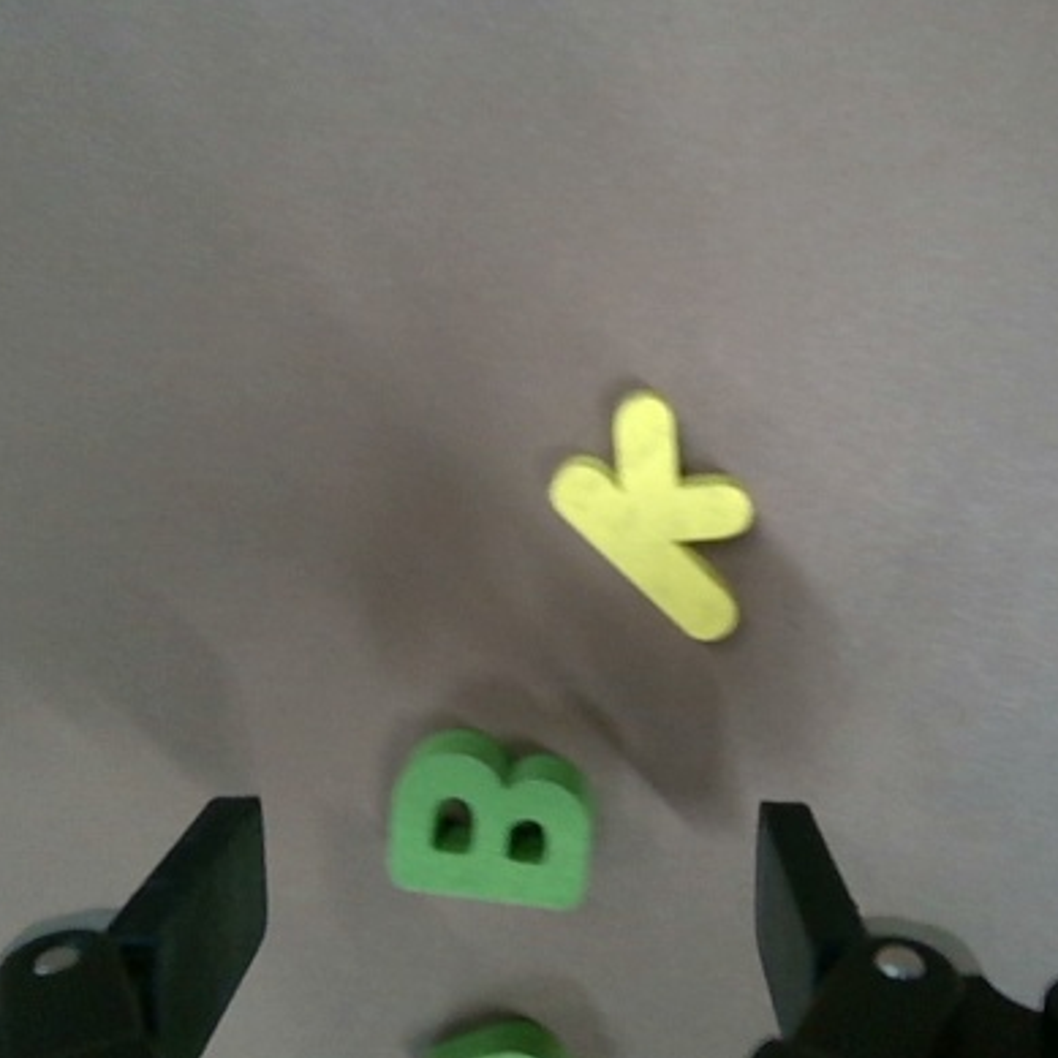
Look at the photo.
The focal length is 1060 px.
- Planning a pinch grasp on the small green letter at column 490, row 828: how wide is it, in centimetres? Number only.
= 3.1
